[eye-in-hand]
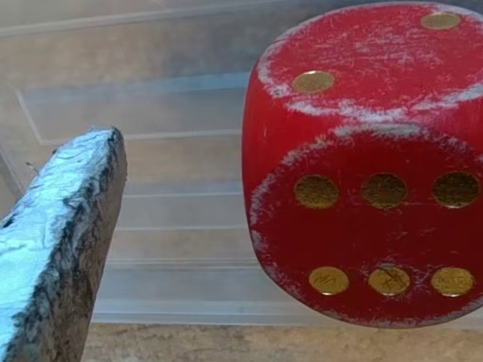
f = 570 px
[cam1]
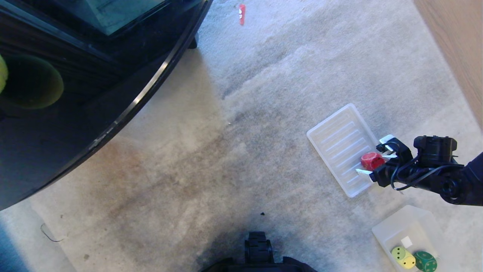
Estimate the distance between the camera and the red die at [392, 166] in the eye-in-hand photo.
8.3 cm from the camera.
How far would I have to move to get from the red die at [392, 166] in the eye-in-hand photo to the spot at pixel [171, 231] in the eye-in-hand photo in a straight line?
Around 10.0 cm.
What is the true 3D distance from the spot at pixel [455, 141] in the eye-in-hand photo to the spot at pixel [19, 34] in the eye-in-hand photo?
10.9 cm or so.
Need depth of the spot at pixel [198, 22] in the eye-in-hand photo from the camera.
12.9 cm, roughly.
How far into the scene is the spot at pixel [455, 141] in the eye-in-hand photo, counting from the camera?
The spot at pixel [455, 141] in the eye-in-hand photo sits about 7.9 cm away.
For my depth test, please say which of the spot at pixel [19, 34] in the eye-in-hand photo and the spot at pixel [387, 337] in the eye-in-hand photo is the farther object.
The spot at pixel [387, 337] in the eye-in-hand photo, by depth.
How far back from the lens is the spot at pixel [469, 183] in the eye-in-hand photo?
It's about 8.3 cm away.
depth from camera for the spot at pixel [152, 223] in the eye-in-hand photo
That's 17.2 cm.
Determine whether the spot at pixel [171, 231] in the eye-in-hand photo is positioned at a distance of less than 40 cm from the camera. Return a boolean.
True
